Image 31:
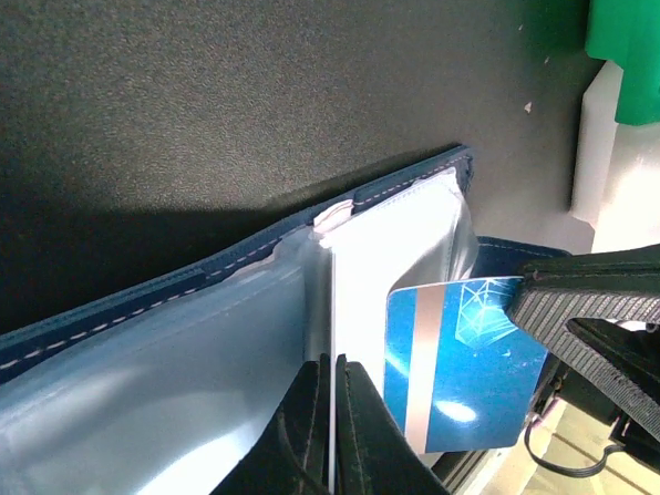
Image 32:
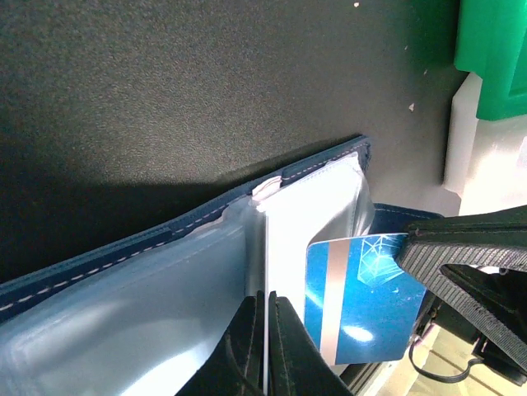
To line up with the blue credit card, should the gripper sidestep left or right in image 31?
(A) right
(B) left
(A)
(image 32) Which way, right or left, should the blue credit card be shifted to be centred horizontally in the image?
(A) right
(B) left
(B)
